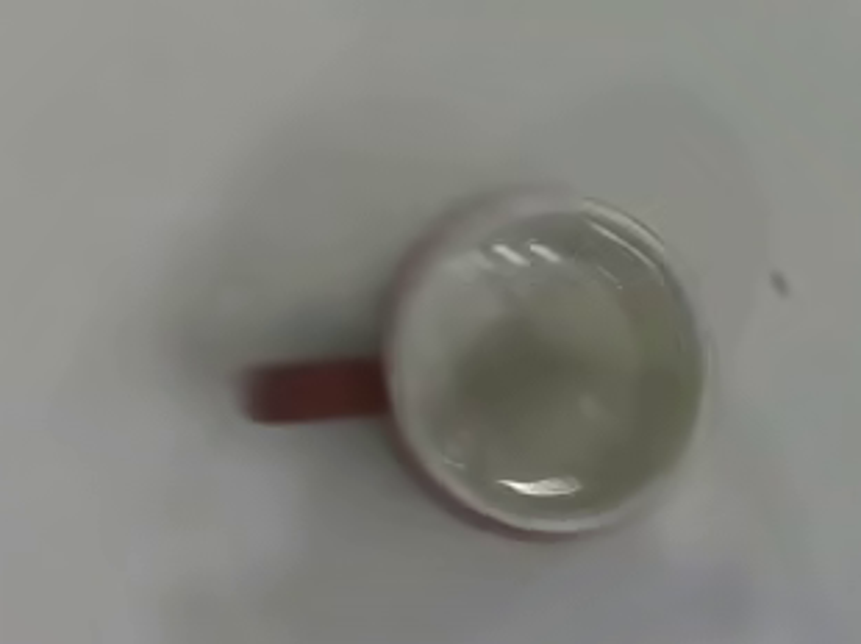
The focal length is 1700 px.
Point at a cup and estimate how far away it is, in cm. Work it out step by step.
Position in the image: (537, 373)
Edges: (433, 489), (569, 194)
Size in the image = sqrt((569 - 433)^2 + (489 - 194)^2) = 325 px
Real size ≈ 9.4 cm
Distance from the camera = focal length * real size / size in the image = 1700 * 9.4 / 325 = 49.2 cm
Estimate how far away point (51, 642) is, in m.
0.489
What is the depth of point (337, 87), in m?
0.512
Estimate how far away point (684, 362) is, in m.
0.493
